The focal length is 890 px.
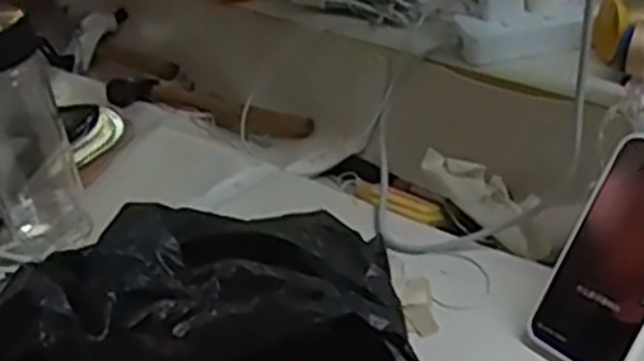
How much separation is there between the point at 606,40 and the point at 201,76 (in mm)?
559

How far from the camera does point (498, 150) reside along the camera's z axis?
908 millimetres

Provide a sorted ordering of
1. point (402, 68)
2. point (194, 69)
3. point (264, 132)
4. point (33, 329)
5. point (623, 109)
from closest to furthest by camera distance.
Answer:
point (33, 329) → point (623, 109) → point (402, 68) → point (264, 132) → point (194, 69)

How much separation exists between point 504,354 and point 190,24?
750mm

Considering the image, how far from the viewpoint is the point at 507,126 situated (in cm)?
90.4

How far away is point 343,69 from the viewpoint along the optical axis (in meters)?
1.016

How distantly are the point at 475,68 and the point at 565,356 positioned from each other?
36.2 centimetres

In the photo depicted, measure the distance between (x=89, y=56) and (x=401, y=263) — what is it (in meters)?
0.747

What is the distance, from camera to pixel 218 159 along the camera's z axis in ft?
3.248

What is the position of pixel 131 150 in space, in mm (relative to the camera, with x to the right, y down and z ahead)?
(-214, -33, 998)

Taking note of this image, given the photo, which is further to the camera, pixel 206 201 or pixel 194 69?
pixel 194 69

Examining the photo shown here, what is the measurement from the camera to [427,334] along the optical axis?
674mm

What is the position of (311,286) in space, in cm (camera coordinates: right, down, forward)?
(-0.6, 5.6, 46.6)

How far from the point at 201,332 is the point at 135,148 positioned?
601mm

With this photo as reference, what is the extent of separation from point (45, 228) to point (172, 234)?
30.6 centimetres

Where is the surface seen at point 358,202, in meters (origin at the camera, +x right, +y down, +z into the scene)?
(0.035, 0.021, 0.851)

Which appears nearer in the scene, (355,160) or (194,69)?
(355,160)

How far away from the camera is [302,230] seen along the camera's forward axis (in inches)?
21.16

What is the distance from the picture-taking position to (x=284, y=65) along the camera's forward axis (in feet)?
3.519

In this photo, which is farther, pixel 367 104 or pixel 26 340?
pixel 367 104

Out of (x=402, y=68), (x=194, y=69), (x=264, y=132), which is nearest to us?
(x=402, y=68)

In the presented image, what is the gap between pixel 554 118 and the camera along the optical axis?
35.32 inches

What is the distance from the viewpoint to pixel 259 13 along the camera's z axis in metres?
1.113
